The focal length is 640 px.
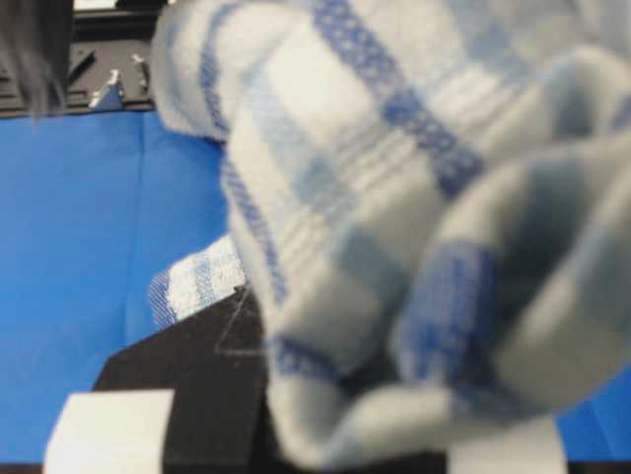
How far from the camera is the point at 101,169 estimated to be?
573 millimetres

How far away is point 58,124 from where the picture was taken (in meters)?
0.620

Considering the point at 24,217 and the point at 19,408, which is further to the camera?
the point at 24,217

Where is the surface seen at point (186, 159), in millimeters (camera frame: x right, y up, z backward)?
(-114, 80, -580)

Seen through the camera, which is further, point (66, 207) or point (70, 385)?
point (66, 207)

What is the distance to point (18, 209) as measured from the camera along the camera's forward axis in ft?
1.766

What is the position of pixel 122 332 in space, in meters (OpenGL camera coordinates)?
(-0.132, -0.059, -0.448)

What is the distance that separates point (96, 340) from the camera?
444mm

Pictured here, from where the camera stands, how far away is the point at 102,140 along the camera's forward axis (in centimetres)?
60.2

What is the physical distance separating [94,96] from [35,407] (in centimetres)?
35.5

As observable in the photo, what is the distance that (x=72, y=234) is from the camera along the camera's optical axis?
1.694 ft

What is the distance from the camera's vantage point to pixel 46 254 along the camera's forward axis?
502 millimetres

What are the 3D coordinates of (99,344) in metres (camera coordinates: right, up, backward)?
(-0.147, -0.066, -0.441)

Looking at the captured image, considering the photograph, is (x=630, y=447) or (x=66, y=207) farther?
(x=66, y=207)

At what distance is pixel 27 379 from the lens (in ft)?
1.388

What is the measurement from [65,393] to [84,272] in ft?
0.347

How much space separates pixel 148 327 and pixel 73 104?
0.994ft

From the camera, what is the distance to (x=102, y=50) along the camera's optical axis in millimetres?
715

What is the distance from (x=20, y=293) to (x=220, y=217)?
161 millimetres

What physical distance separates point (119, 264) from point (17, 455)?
15.8cm

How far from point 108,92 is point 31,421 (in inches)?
14.38
